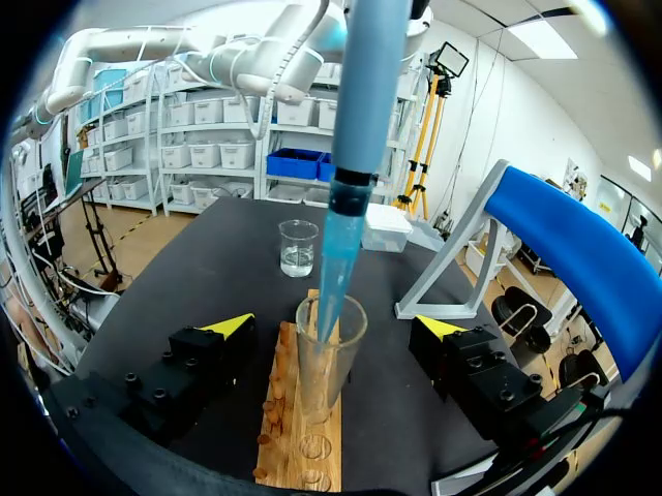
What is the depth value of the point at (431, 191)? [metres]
Depth: 2.312 m.

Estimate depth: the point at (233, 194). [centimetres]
187.3 cm.

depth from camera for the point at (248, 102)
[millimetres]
About 1402 mm.

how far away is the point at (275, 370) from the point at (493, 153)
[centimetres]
That's roughly 299.3 cm.

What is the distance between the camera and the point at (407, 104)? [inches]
The camera is 64.4 in from the point at (407, 104).

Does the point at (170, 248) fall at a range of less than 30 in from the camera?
Yep.

